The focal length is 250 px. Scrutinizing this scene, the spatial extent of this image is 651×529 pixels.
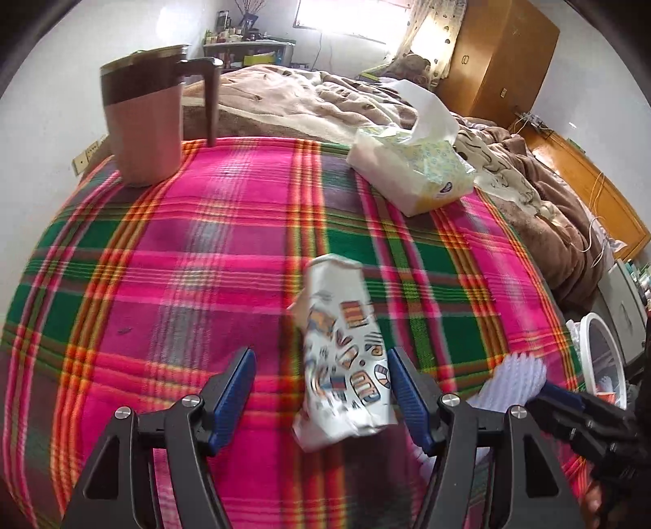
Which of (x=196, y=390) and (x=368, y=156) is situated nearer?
(x=196, y=390)

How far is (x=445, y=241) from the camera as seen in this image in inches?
8.40

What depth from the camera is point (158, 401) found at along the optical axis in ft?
0.313

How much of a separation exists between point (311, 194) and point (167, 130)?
0.498ft

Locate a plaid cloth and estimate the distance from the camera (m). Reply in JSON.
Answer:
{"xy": [204, 264], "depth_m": 0.147}

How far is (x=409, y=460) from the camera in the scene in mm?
103

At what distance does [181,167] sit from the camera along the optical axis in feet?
0.682

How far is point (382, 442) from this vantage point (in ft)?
0.354

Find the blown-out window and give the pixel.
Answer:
(345, 19)

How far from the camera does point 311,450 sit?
99 mm

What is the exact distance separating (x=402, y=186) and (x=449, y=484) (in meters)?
0.220

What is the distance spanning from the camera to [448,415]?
0.217 ft

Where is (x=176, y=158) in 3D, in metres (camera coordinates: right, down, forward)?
(-0.144, -0.125, 0.193)

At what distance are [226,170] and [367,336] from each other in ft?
0.661

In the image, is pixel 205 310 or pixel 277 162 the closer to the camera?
pixel 205 310

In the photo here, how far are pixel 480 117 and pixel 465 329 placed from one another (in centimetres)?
209.6

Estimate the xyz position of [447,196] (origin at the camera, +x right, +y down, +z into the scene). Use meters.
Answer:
(0.123, -0.089, 0.216)

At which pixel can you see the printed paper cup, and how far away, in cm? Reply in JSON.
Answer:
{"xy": [345, 357], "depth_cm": 10.0}

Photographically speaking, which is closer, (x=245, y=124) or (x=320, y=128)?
(x=245, y=124)

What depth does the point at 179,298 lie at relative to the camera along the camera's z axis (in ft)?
0.426
